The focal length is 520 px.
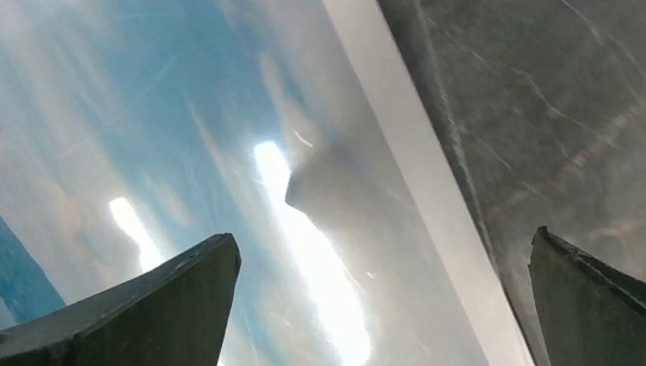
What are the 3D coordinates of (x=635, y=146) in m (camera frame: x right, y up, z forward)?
(0.092, 0.011, 0.144)

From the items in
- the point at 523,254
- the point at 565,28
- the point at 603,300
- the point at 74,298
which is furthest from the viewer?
the point at 74,298

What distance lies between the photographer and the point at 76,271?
0.213 metres

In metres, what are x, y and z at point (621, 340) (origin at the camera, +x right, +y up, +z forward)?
(0.052, -0.027, 0.084)

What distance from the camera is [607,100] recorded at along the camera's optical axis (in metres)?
0.143

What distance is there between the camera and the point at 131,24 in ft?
0.573

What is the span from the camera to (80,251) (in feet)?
0.687

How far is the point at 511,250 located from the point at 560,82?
0.180 feet

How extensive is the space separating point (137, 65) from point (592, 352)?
157 mm

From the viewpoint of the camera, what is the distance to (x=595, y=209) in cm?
15.3

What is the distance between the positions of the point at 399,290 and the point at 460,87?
2.79 inches

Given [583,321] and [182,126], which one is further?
[182,126]

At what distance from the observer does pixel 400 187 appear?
16.5 centimetres

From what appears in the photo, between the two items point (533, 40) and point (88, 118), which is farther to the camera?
point (88, 118)

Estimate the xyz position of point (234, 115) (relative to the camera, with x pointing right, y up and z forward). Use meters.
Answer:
(-0.028, 0.022, 0.174)

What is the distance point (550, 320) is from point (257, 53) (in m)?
0.114

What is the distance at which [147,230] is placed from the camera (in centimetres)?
19.7

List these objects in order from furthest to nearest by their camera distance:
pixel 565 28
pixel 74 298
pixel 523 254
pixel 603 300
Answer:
1. pixel 74 298
2. pixel 523 254
3. pixel 565 28
4. pixel 603 300

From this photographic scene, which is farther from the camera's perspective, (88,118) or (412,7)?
(88,118)

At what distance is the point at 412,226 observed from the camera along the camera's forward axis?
0.168 meters

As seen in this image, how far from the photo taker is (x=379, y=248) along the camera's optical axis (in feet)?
0.569

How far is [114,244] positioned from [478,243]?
5.24 inches

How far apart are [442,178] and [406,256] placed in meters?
0.030
